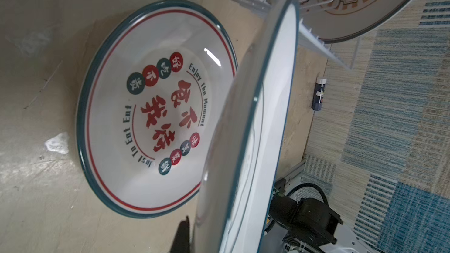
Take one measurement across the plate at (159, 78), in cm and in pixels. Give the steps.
Physical size ≈ 18.6 cm
Opposite edges: (116, 211), (184, 0)
Apparent size = √((184 - 116)² + (211 - 0)²) = 222 px
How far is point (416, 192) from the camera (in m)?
0.57
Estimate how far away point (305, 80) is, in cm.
54.6
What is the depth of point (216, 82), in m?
0.26
